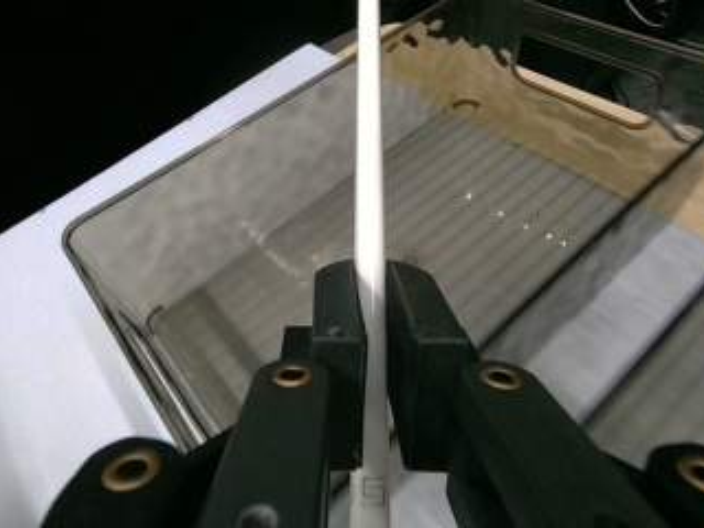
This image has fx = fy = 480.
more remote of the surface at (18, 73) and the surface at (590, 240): The surface at (18, 73)
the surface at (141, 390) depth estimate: 0.232 m
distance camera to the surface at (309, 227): 0.278 m
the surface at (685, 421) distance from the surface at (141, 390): 0.240 m
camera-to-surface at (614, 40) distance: 0.236 m
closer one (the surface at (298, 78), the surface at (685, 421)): The surface at (685, 421)
